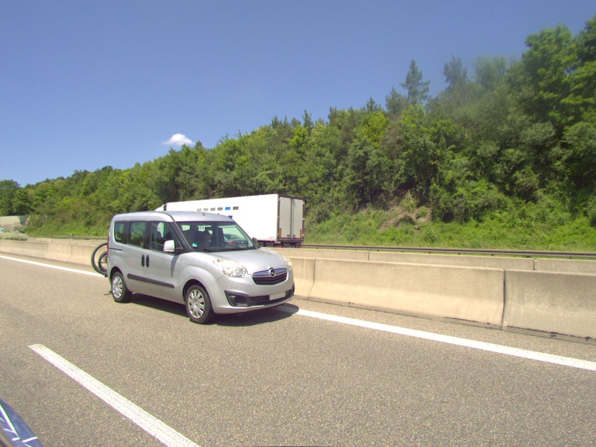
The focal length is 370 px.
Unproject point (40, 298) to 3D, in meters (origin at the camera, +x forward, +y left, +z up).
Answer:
(8.22, 5.75, -1.62)

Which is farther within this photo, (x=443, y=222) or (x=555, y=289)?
(x=443, y=222)

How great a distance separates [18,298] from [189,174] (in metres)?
57.8

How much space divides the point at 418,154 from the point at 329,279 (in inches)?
1264

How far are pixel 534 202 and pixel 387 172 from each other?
14.9 metres

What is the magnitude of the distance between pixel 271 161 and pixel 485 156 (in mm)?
26805

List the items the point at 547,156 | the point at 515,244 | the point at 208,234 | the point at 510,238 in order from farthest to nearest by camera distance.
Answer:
the point at 547,156 → the point at 510,238 → the point at 515,244 → the point at 208,234

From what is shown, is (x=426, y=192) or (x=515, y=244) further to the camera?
(x=426, y=192)

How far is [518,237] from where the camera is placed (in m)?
26.6

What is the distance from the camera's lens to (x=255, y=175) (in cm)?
4954

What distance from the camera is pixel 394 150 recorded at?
4068cm

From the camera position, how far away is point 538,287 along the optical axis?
200 inches

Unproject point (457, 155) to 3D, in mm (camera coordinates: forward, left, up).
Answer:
(34604, -14772, 6101)

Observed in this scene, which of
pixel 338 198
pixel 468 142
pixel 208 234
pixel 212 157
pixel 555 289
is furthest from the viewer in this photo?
pixel 212 157

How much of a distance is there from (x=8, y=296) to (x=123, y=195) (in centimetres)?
7345

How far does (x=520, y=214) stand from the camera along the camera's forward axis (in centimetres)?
2973

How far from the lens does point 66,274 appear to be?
1269 cm

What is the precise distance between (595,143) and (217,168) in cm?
4679

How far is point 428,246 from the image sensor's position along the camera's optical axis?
2893 centimetres

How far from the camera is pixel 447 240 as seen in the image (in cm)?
3007

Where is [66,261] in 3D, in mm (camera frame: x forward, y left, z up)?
(16675, 10430, -1660)

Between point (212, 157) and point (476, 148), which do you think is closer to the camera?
point (476, 148)

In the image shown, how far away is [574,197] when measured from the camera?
93.2 feet
